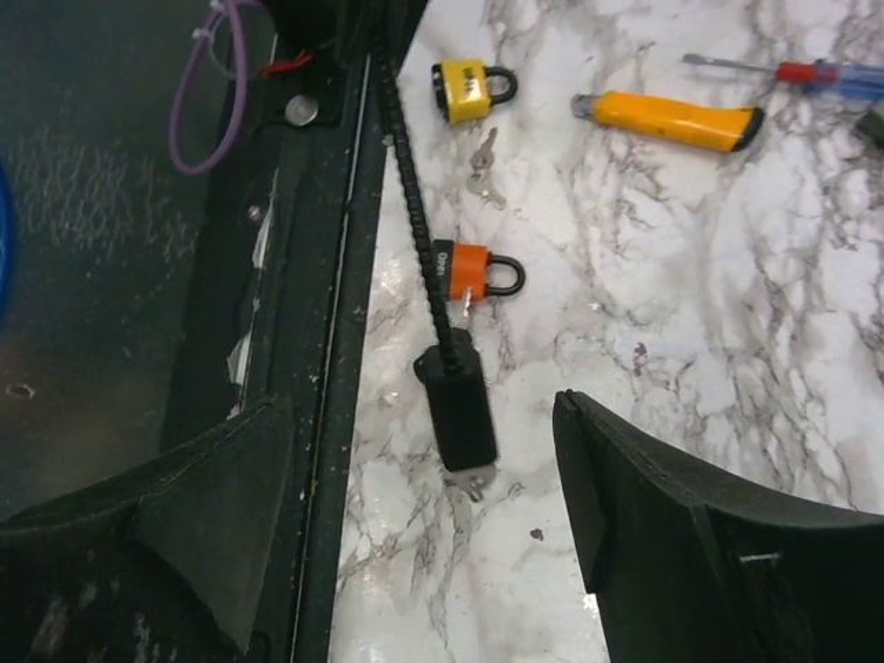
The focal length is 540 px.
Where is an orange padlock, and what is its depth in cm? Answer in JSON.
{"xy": [462, 263], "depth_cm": 40.6}
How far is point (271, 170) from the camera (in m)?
0.467
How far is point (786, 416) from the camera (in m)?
0.375
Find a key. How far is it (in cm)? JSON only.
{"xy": [484, 158], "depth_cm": 44.8}
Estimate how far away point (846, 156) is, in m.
0.413
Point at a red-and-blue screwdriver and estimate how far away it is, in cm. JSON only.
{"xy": [858, 82], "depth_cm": 41.1}
